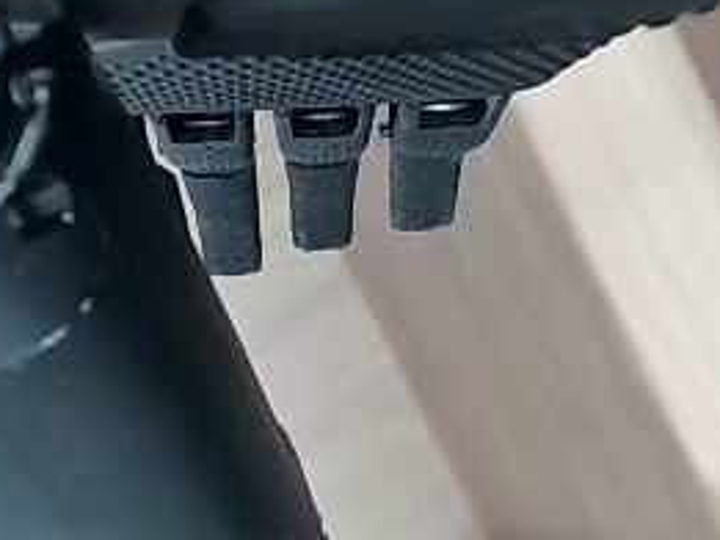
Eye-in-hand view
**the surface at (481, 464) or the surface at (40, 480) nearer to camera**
The surface at (40, 480)

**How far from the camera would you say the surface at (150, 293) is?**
Around 5.9 cm

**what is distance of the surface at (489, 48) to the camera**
Around 7.0 cm

